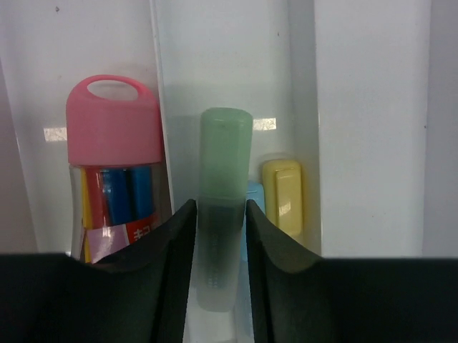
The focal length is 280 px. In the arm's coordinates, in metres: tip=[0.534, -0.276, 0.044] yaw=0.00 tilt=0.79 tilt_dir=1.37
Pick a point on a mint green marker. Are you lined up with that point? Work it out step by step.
Mint green marker: pixel (225, 146)
Where the gripper would land if it went straight down: (218, 219)
Error right in the picture ≈ 0.001 m
Error up in the picture ≈ 0.038 m
Picture right, in the arm's axes = (cos(yaw), sin(yaw)) = (cos(0.00), sin(0.00)) = (1.000, 0.000)
Picture up, in the arm's axes = (-sin(yaw), cos(yaw)) = (0.000, 1.000)
Move = error right × picture right + error up × picture up = 0.001 × (1.000, 0.000) + 0.038 × (0.000, 1.000) = (0.001, 0.038) m
New position = tip + move = (0.534, -0.276) + (0.001, 0.038) = (0.535, -0.238) m
Length of the move = √(0.001² + 0.038²) = 0.038 m
Lined up (within 0.02 m)? 0.038 ≥ 0.02, so no
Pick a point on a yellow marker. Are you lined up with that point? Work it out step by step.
Yellow marker: pixel (280, 189)
Where the gripper would land if it went straight down: (218, 219)
Error right in the picture ≈ 0.036 m
Error up in the picture ≈ 0.015 m
Picture right, in the arm's axes = (cos(yaw), sin(yaw)) = (cos(0.00), sin(0.00)) = (1.000, 0.000)
Picture up, in the arm's axes = (-sin(yaw), cos(yaw)) = (0.000, 1.000)
Move = error right × picture right + error up × picture up = 0.036 × (1.000, 0.000) + 0.015 × (0.000, 1.000) = (0.036, 0.015) m
New position = tip + move = (0.534, -0.276) + (0.036, 0.015) = (0.570, -0.261) m
Length of the move = √(0.036² + 0.015²) = 0.039 m
Lined up (within 0.02 m)? 0.039 ≥ 0.02, so no
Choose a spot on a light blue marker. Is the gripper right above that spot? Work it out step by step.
Light blue marker: pixel (255, 195)
Where the gripper would land if it went straight down: (218, 219)
Error right in the picture ≈ 0.022 m
Error up in the picture ≈ 0.011 m
Picture right, in the arm's axes = (cos(yaw), sin(yaw)) = (cos(0.00), sin(0.00)) = (1.000, 0.000)
Picture up, in the arm's axes = (-sin(yaw), cos(yaw)) = (0.000, 1.000)
Move = error right × picture right + error up × picture up = 0.022 × (1.000, 0.000) + 0.011 × (0.000, 1.000) = (0.022, 0.011) m
New position = tip + move = (0.534, -0.276) + (0.022, 0.011) = (0.556, -0.265) m
Length of the move = √(0.022² + 0.011²) = 0.025 m
Lined up (within 0.02 m)? 0.025 ≥ 0.02, so no
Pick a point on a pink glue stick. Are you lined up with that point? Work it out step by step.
Pink glue stick: pixel (115, 128)
Where the gripper would land if it went straight down: (218, 219)
Error right in the picture ≈ -0.047 m
Error up in the picture ≈ 0.044 m
Picture right, in the arm's axes = (cos(yaw), sin(yaw)) = (cos(0.00), sin(0.00)) = (1.000, 0.000)
Picture up, in the arm's axes = (-sin(yaw), cos(yaw)) = (0.000, 1.000)
Move = error right × picture right + error up × picture up = -0.047 × (1.000, 0.000) + 0.044 × (0.000, 1.000) = (-0.047, 0.044) m
New position = tip + move = (0.534, -0.276) + (-0.047, 0.044) = (0.487, -0.232) m
Length of the move = √((-0.047)² + 0.044²) = 0.064 m
Lined up (within 0.02 m)? 0.064 ≥ 0.02, so no
